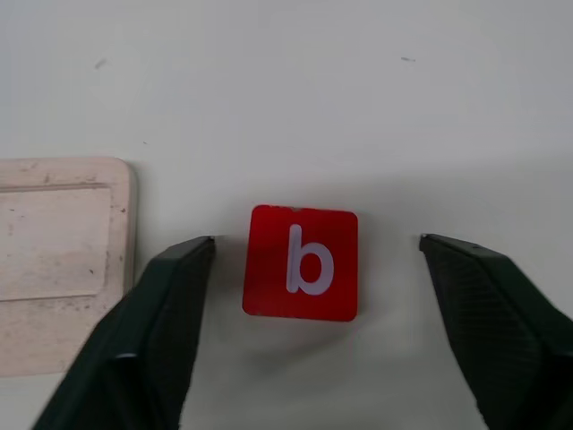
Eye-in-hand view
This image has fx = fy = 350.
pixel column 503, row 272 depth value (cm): 7.1
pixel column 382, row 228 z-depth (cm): 11.8
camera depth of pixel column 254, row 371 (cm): 10.1
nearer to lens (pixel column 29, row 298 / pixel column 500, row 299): pixel column 500, row 299
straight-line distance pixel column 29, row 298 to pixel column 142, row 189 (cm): 4.6
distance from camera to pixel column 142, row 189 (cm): 11.6
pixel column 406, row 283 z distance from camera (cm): 11.2
